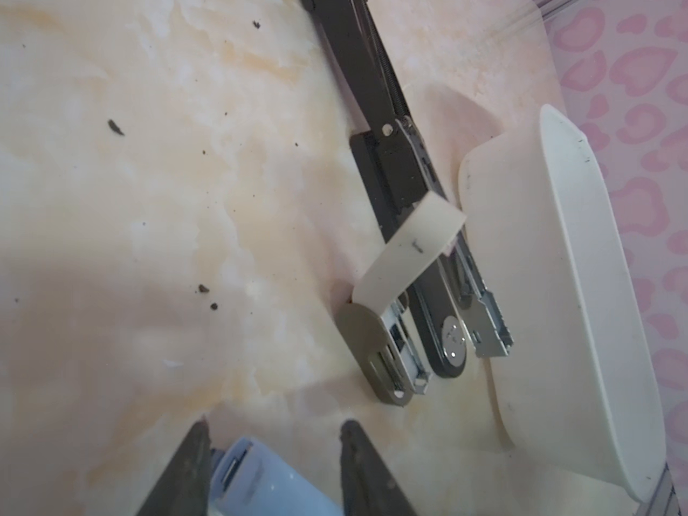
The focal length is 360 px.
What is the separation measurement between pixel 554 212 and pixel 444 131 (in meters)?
0.107

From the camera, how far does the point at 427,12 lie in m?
0.341

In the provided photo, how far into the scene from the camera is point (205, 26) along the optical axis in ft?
0.494

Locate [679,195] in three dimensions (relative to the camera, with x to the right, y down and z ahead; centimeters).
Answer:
(49.7, -9.4, 65.9)

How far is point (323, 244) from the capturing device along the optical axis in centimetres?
18.5

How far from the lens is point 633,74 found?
685 millimetres

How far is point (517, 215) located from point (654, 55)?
61.0cm

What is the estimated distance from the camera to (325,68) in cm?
21.2

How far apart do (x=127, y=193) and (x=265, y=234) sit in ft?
0.199

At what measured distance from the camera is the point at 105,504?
0.323 ft

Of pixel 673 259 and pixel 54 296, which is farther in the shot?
pixel 673 259

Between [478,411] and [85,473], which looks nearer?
[85,473]

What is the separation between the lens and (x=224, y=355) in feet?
0.441

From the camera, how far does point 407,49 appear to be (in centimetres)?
29.5

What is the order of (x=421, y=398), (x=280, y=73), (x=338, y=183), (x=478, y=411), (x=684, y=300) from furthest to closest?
(x=684, y=300), (x=478, y=411), (x=421, y=398), (x=338, y=183), (x=280, y=73)

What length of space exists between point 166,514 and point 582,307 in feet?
0.810

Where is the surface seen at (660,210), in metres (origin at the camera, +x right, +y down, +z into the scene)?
(0.482, -0.075, 0.672)

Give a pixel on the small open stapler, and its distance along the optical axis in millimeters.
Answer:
(407,252), 141 millimeters
